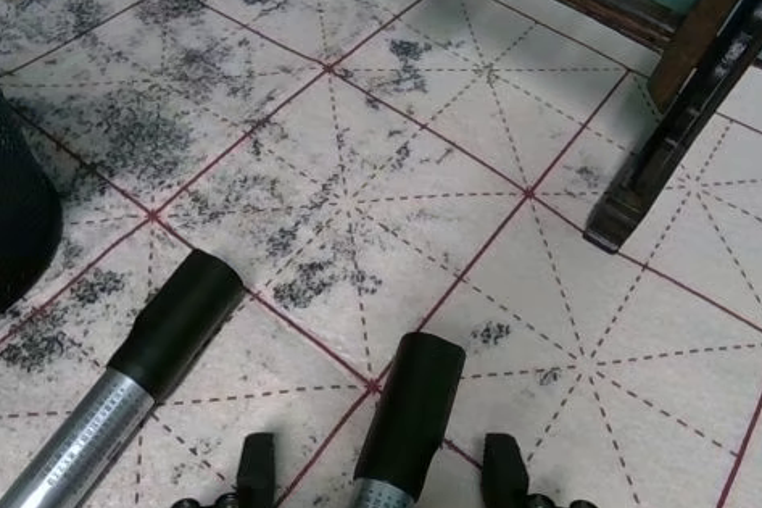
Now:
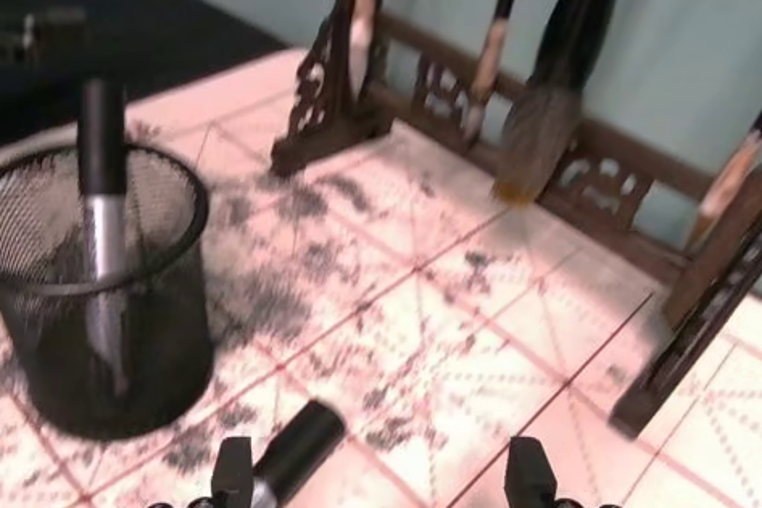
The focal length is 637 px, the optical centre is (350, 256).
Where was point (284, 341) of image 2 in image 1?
[155, 181]
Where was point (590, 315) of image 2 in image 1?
[553, 104]
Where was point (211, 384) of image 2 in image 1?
[60, 250]
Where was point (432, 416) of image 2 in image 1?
[359, 255]
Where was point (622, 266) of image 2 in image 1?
[593, 35]
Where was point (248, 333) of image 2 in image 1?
[107, 176]
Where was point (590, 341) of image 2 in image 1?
[555, 136]
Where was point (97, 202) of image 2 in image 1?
out of view
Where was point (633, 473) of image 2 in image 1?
[618, 293]
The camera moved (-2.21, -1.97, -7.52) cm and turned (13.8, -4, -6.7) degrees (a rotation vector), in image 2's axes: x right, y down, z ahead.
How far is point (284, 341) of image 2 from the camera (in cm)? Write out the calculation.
Same point in image 1: (155, 181)
Lens distortion: small
Corrected for the turn = (155, 181) rotated by (-13.8, 4, 6.7) degrees = (204, 316)
Parallax in x = 204 − 284 = -80 px
Pixels from centre = 204 − 350 = -146 px
Depth = (focal length × move right − pixels from centre × move ahead) ÷ parallax = (637 × (-2.21) − (-146) × (-7.52)) ÷ (-80) = (-1407.77 − 1097.92) ÷ (-80) = -2505.69 ÷ (-80) = 31.3 cm
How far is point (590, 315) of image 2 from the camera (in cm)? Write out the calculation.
Same point in image 1: (553, 104)
Lens distortion: small
Corrected for the turn = (553, 104) rotated by (-13.8, 4, 6.7) degrees = (605, 285)
Parallax in y = 285 − 315 = -30 px
Pixels from centre = 285 − 256 = 29 px
Depth = (focal length × move down − pixels from centre × move ahead) ÷ parallax = (637 × (-1.97) − 29 × (-7.52)) ÷ (-30) = (-1254.89 − (-218.08)) ÷ (-30) = -1036.81 ÷ (-30) = 34.6 cm
